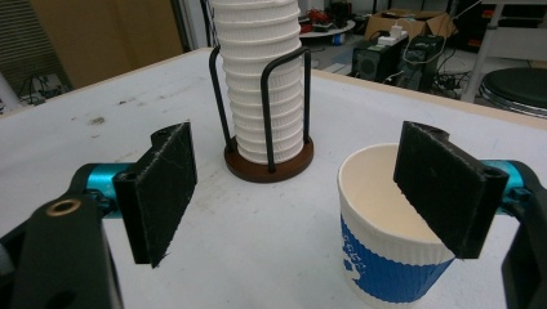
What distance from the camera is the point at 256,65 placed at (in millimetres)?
245

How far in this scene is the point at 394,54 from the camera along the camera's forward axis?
1.594 meters

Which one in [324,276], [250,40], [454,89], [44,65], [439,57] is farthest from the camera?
[44,65]

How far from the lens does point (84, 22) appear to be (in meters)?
1.622

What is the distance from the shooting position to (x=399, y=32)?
1.588m

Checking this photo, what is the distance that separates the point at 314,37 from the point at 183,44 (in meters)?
1.485

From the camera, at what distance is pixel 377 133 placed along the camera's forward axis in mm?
361

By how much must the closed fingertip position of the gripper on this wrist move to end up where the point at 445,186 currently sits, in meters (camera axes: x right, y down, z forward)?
(0.042, 0.003, -0.030)

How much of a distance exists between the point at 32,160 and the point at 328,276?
41.3 centimetres

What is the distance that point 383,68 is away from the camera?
61.99 inches

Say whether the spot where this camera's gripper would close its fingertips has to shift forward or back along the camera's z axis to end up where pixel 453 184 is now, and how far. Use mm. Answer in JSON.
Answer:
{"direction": "back", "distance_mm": 34}

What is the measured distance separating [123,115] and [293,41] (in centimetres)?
34.7

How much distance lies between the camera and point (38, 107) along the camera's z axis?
0.525 m

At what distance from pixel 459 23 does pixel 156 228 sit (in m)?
3.039

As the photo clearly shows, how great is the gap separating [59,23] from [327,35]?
2134 millimetres

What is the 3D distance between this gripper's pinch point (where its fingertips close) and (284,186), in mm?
185

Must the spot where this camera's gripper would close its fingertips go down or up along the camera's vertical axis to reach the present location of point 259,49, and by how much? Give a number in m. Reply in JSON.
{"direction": "up", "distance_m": 0.095}

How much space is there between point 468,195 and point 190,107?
0.448 metres

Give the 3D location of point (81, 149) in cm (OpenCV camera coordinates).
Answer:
(-26.6, -0.5, 38.7)

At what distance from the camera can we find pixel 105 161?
36.1 centimetres

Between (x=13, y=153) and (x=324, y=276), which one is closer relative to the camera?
(x=324, y=276)

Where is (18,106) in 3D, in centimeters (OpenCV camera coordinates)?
(-167.2, -31.3, 182.7)

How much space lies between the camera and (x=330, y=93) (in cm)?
46.6

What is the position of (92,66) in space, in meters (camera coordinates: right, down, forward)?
(-1.131, -0.547, 1.736)

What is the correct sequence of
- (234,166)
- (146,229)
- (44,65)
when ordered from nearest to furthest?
(146,229) < (234,166) < (44,65)

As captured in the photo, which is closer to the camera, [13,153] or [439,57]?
[13,153]

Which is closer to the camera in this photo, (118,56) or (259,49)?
(259,49)
